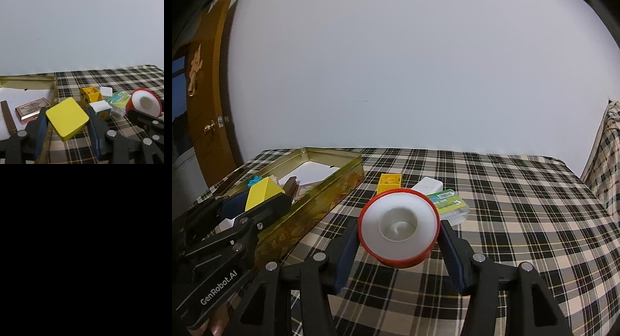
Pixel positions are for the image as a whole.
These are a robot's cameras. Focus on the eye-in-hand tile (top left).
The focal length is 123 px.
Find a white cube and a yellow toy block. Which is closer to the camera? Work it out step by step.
White cube: pixel (102, 112), depth ≈ 22.9 cm
Yellow toy block: pixel (90, 96), depth ≈ 26.1 cm
Compare the depths: 22.9 < 26.1
Closer: white cube
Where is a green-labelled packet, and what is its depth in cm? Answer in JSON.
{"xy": [119, 100], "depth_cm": 26.3}
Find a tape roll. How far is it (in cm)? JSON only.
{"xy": [145, 105], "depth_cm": 15.8}
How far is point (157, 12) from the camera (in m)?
0.448
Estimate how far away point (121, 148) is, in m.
0.062
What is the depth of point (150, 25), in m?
0.478
